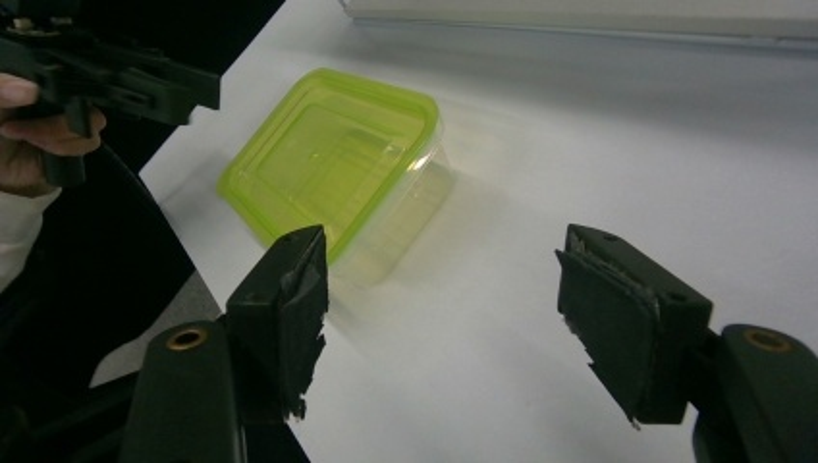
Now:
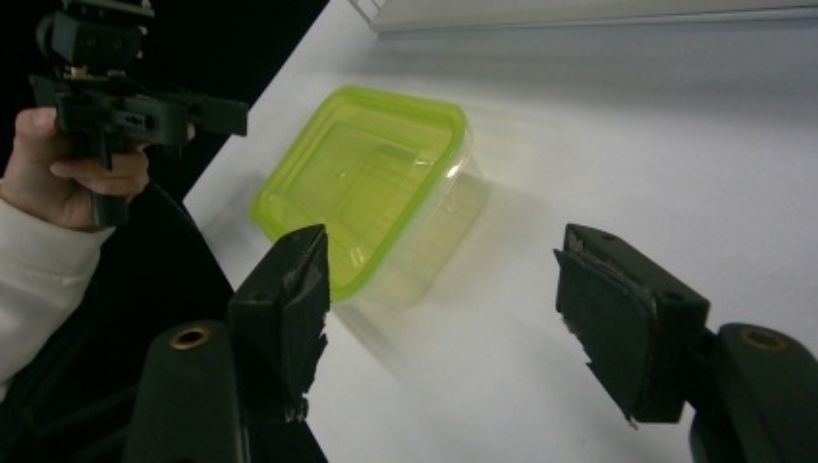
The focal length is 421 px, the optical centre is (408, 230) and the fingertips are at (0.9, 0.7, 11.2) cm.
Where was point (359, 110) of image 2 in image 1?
[333, 94]
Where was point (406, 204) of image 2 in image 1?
[377, 189]
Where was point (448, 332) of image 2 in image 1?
[412, 309]
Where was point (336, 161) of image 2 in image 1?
[308, 142]
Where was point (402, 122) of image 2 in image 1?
[376, 108]
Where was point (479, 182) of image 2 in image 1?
[446, 170]
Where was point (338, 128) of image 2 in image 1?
[311, 109]
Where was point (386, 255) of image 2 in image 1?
[355, 236]
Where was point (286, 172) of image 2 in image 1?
[257, 150]
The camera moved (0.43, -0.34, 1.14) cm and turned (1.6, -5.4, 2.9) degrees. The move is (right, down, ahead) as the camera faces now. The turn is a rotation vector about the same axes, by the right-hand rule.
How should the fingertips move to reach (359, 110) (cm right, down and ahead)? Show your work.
Same point in image 1: (333, 94)
Lens distortion: small
With the camera's turn undone = (333, 94) rotated by (-1.6, 5.4, -2.9) degrees = (368, 111)
Shift in x = 368 - 359 = 9 px, too small to triangulate
Estimated depth ≈ 26.6 cm
Right of the camera = (x - centre x) · depth / focal length = (359 - 408) · 26.6 / 421 = -3.1 cm
Down from the camera = (y - centre y) · depth / focal length = (110 - 230) · 26.6 / 421 = -7.6 cm
From the fingertips = (right, down, depth) - fingertips = (-3.1, -7.6, 26.6) - (0.9, 0.7, 11.2) = (-4.0, -8.3, 15.4) cm
Between the fingers? no
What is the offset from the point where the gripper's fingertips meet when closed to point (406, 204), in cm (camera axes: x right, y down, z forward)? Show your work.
Same point in image 1: (377, 189)
Lens distortion: small
With the camera's turn undone = (377, 189) rotated by (-1.6, 5.4, -2.9) degrees = (415, 202)
Shift in x = 415 - 406 = 9 px, too small to triangulate
Estimated depth ≈ 18.5 cm
Right of the camera = (x - centre x) · depth / focal length = (406 - 408) · 18.5 / 421 = -0.1 cm
Down from the camera = (y - centre y) · depth / focal length = (204 - 230) · 18.5 / 421 = -1.1 cm
From the fingertips = (right, down, depth) - fingertips = (-0.1, -1.1, 18.5) - (0.9, 0.7, 11.2) = (-1.0, -1.8, 7.3) cm
Between the fingers? no
